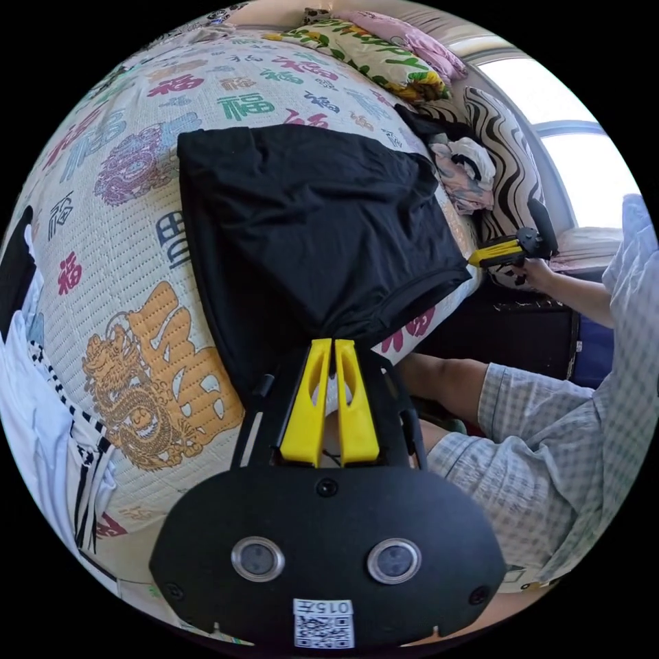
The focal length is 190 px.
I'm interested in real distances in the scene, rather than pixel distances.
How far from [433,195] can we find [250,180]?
0.431 metres

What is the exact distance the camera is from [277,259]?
7.61 inches

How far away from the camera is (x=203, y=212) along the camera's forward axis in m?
0.155

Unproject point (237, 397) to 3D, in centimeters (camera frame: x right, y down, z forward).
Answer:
(-10.4, 6.6, 19.0)

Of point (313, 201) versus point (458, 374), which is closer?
point (313, 201)

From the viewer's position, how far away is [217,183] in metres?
0.144

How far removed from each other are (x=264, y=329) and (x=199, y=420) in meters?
0.125

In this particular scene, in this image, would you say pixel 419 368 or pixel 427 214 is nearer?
pixel 427 214

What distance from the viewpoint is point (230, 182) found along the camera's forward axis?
0.152m

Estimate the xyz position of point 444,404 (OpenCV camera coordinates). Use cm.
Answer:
(33.7, 20.2, 50.1)

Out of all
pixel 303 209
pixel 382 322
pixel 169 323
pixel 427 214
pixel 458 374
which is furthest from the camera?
pixel 458 374

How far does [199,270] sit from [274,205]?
11.3cm

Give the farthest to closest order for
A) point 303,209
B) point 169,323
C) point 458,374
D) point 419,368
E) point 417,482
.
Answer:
point 419,368, point 458,374, point 303,209, point 169,323, point 417,482

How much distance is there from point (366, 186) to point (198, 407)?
39.7cm

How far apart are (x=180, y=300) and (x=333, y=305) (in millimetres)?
174

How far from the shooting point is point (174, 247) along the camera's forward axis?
0.152m

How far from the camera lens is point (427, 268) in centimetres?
34.4

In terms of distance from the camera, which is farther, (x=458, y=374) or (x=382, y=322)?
(x=458, y=374)

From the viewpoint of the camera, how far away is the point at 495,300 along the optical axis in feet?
2.091

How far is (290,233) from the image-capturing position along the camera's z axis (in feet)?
0.659

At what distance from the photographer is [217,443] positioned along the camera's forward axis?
0.173 meters

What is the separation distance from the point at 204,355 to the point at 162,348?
0.048 metres

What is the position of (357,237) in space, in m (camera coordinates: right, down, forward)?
(0.036, -0.145, 0.257)
